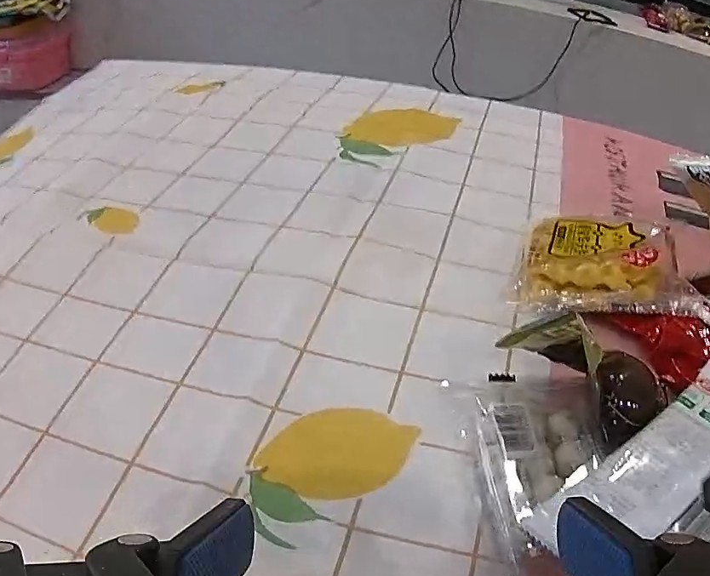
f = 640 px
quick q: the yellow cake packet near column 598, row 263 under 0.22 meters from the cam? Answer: No.
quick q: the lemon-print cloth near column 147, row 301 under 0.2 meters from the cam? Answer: No.
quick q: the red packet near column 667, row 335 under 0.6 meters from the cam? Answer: Yes.
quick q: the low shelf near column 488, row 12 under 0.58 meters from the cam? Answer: No.
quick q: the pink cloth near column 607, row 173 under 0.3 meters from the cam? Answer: No.
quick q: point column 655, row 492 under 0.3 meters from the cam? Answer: Yes.
